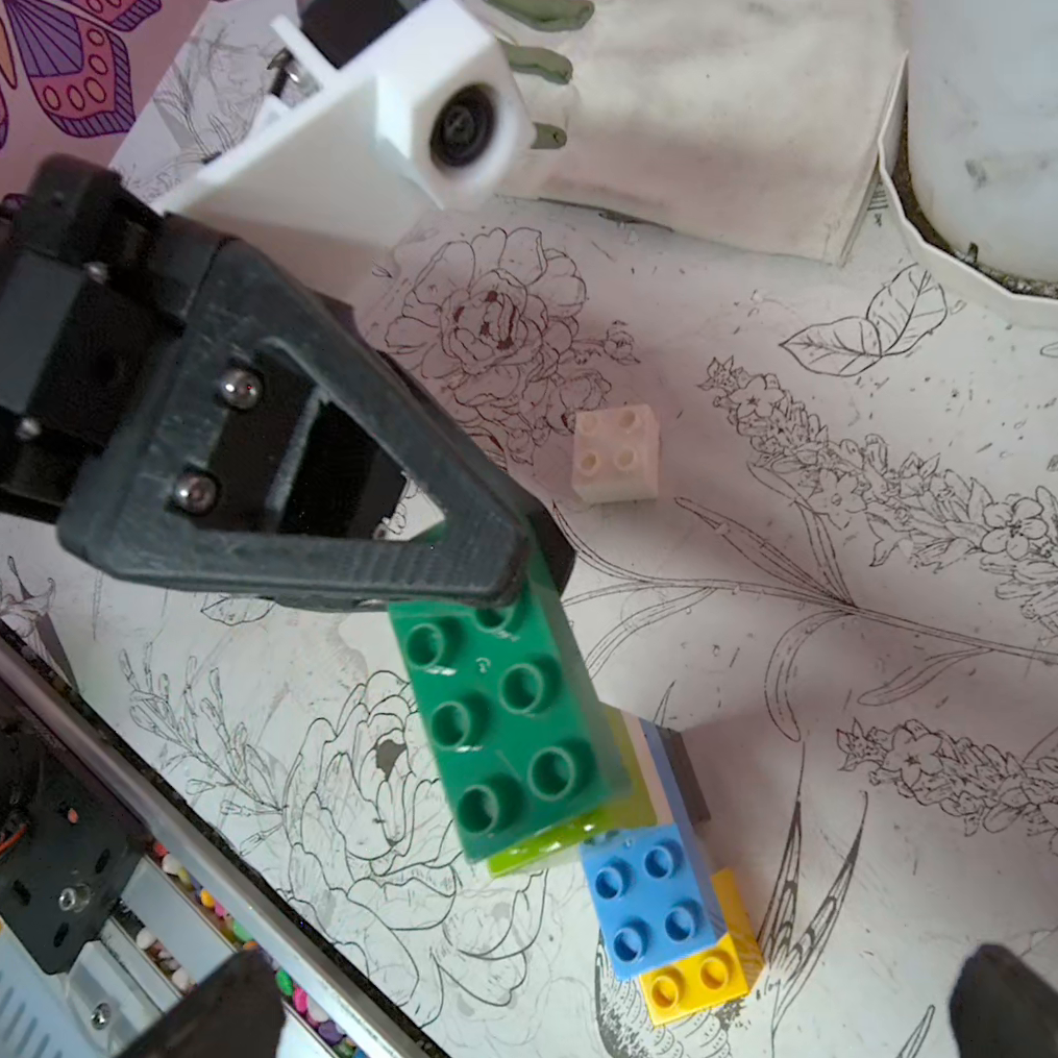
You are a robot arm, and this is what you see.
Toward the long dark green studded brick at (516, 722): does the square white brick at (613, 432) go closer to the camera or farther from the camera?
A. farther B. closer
B. closer
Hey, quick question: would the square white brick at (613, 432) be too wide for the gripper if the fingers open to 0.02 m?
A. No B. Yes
B. Yes
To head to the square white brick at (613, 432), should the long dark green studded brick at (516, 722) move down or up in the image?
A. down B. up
B. up
